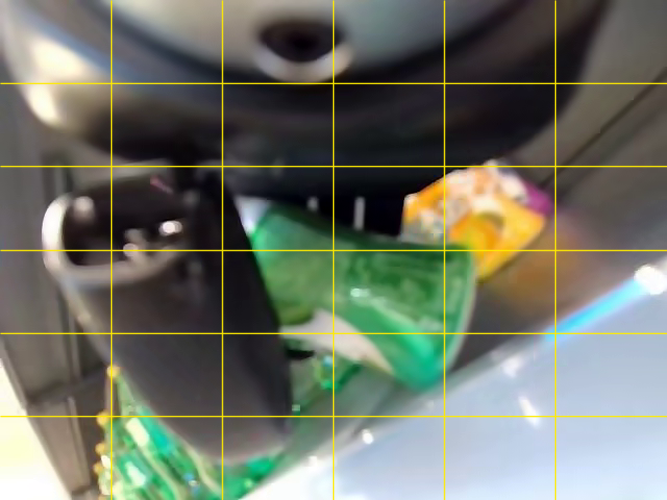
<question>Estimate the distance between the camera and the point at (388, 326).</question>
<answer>About 0.078 m from the camera.</answer>
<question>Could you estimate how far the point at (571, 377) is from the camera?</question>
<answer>Roughly 0.063 m from the viewpoint.</answer>
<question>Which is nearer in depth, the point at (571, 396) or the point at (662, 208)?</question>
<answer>Pretty sure it's the point at (571, 396).</answer>
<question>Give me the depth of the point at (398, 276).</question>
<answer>About 0.078 m from the camera.</answer>
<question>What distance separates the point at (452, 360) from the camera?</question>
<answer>0.086 m or so.</answer>
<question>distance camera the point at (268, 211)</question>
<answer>Its depth is about 0.081 m.</answer>
